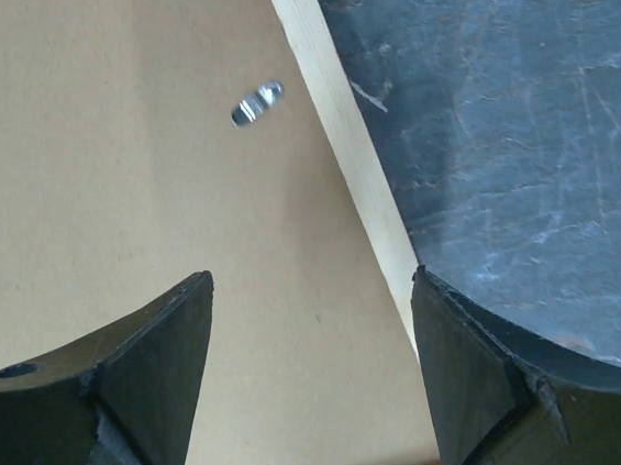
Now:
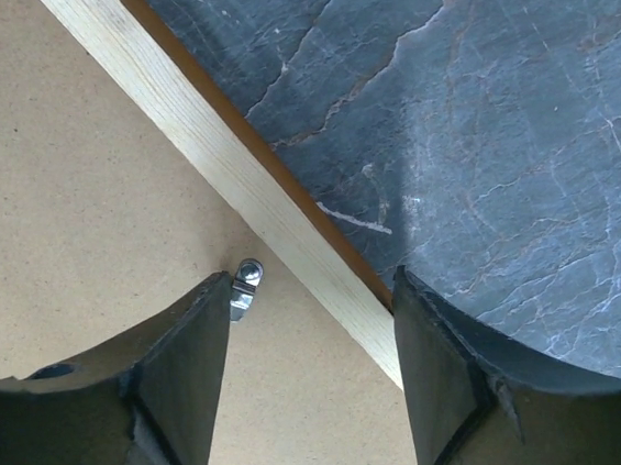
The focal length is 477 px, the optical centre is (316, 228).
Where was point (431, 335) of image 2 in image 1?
on the gripper
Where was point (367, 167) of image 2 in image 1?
[384, 47]
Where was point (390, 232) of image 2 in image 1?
[386, 110]
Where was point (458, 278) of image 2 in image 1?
[429, 171]
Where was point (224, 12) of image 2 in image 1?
out of view
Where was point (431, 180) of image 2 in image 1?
[430, 75]
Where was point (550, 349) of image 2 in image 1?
[487, 265]
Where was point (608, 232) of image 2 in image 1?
[559, 168]
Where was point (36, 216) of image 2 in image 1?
[114, 2]
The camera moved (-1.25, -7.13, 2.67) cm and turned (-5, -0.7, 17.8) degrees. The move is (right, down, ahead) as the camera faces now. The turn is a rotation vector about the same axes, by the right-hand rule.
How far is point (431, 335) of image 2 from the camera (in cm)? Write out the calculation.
Match in image 1: it moves with the camera, so can't triangulate
Estimated depth ~ 9.7 cm
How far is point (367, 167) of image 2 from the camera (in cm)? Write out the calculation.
Match in image 1: (384, 47)
Lens distortion: small
Corrected for the turn = (384, 47) rotated by (5, 0.7, -17.8) degrees = (325, -16)
Disparity in y = -16 - 167 = -183 px
Pixels from centre = -16 - 228 = -244 px
Depth = (focal length * move down - pixels from centre * move ahead) / disparity = (477 * (-7.13) - (-244) * 2.67) / (-183) = (-3401.01 - (-651.48)) / (-183) = -2749.53 / (-183) = 15.0 cm
